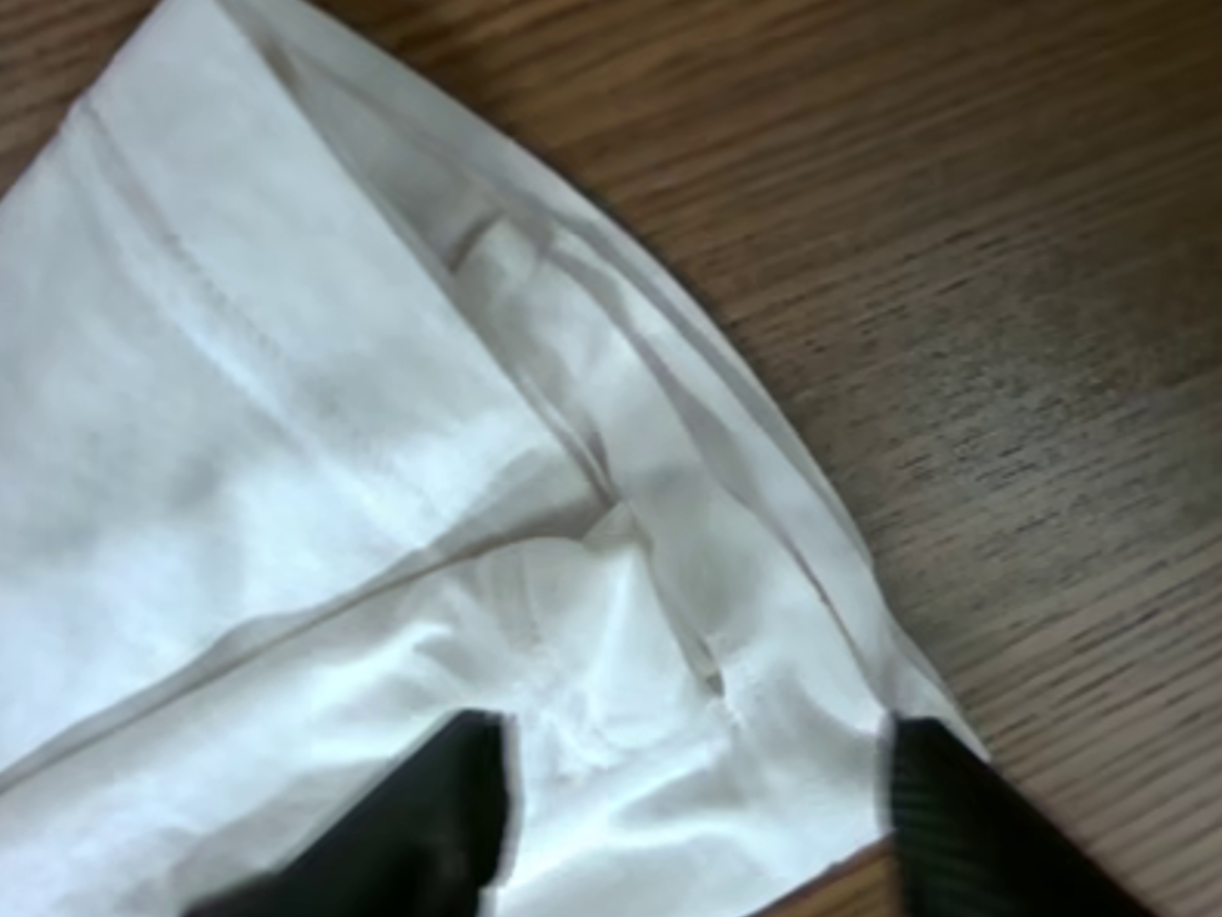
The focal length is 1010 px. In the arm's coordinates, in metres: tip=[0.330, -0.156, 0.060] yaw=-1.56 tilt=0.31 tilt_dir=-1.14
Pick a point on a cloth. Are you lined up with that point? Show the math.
Cloth: at (307, 461)
Spot straight below the gripper: (586, 507)
Offset right in the picture ≈ -0.038 m
Offset up in the picture ≈ 0.012 m
Picture right, in the arm's axes = (cos(yaw), sin(yaw)) = (cos(-1.56), sin(-1.56)) = (0.011, -1.000)
Picture up, in the arm's axes = (-sin(yaw), cos(yaw)) = (1.000, 0.011)
Move = offset right × picture right + offset up × picture up = -0.038 × (0.011, -1.000) + 0.012 × (1.000, 0.011) = (0.012, 0.038) m
New position = tip + move = (0.330, -0.156) + (0.012, 0.038) = (0.342, -0.118) m
Length of the move = √(0.012² + 0.038²) = 0.040 m
Lined up (within 0.02 m)? 0.040 ≥ 0.02, so no
